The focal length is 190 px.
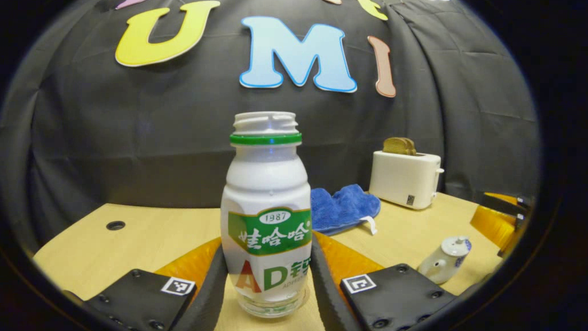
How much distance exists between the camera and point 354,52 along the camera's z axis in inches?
21.46

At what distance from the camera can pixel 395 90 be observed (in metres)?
0.640

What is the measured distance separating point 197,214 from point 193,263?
0.391 metres

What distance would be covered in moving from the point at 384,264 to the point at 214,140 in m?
0.489

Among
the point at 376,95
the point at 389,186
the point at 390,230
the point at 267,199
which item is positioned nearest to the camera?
the point at 267,199

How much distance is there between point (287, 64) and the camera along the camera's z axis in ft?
1.515

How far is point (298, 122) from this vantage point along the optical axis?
501 millimetres

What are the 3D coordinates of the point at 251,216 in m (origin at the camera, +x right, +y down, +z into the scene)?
(-0.020, 0.028, 0.084)

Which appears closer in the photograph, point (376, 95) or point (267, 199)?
point (267, 199)

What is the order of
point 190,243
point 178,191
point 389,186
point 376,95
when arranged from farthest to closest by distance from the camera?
point 376,95 → point 389,186 → point 178,191 → point 190,243

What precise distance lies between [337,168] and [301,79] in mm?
329

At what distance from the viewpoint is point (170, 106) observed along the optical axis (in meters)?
0.370

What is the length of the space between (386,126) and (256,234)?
2.291ft

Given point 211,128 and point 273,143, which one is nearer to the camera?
point 273,143

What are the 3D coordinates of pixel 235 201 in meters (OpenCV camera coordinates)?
(-0.029, 0.021, 0.087)

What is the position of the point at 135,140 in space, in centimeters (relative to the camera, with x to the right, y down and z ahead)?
(-41.6, -6.9, 34.7)

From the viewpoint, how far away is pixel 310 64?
0.486m

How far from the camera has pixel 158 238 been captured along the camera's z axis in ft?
0.919

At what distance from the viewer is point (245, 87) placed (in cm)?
43.3

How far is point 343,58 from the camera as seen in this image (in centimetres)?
52.7

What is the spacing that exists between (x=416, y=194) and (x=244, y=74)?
0.617 meters

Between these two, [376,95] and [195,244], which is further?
[376,95]

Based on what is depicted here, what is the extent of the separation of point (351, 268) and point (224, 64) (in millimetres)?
540
